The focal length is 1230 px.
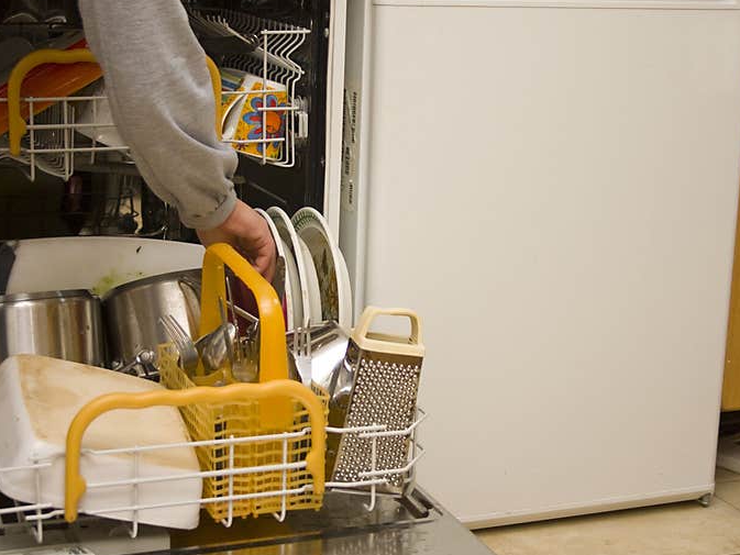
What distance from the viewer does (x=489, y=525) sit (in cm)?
176

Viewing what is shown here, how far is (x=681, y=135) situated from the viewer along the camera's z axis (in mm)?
1715

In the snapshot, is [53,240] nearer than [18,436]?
No

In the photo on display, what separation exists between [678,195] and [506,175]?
0.28m

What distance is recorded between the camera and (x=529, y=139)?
163 cm

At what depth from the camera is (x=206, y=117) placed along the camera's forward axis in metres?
1.11

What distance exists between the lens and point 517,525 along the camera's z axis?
70.7 inches

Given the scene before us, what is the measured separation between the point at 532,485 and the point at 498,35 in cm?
63

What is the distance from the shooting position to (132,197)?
5.65 ft

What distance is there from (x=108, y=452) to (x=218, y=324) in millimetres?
357

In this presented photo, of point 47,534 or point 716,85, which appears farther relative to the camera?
point 716,85

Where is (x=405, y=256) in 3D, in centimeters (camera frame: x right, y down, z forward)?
(5, -3, 160)

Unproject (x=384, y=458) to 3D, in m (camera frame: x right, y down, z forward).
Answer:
(0.01, 0.17, 1.15)

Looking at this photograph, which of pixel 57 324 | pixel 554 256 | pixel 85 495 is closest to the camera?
pixel 85 495

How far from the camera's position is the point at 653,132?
1.70m

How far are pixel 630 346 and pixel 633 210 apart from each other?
0.20 m

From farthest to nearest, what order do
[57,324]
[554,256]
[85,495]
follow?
[554,256] → [57,324] → [85,495]

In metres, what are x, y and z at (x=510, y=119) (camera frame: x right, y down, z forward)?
(0.18, -0.21, 1.61)

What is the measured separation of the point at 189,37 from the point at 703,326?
1.01m

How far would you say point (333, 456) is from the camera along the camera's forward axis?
3.75 ft

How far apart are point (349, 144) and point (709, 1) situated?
548 mm

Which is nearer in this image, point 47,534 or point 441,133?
point 47,534

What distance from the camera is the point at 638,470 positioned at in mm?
1808
